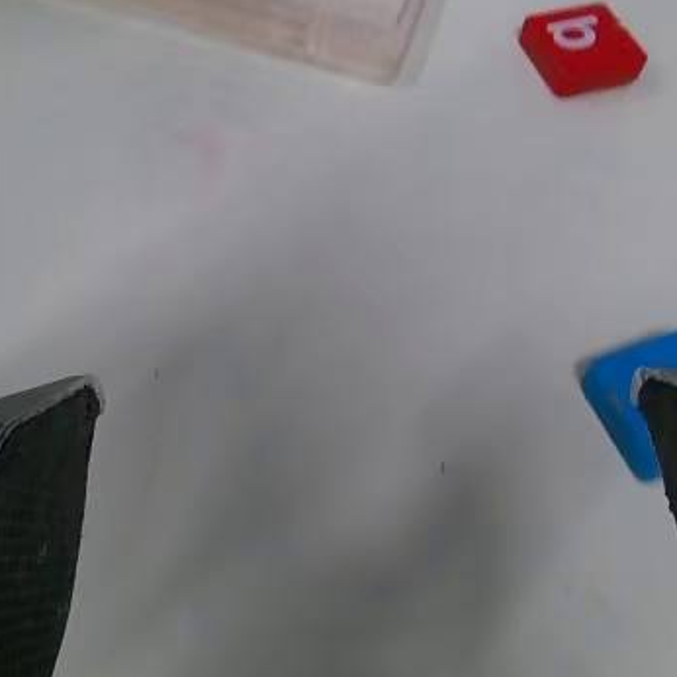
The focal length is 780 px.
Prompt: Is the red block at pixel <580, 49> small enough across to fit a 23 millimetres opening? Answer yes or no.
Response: No.

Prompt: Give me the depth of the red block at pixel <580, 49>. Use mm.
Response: Approximately 245 millimetres.

